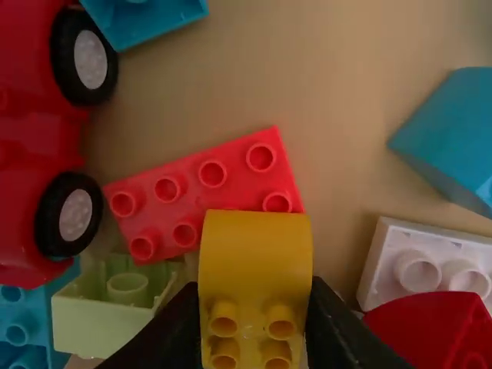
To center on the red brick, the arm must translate left.
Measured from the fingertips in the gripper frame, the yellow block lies 0.0 inches to the right, 0.8 inches up and 0.1 inches back.
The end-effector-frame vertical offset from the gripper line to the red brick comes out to 1.1 inches up.
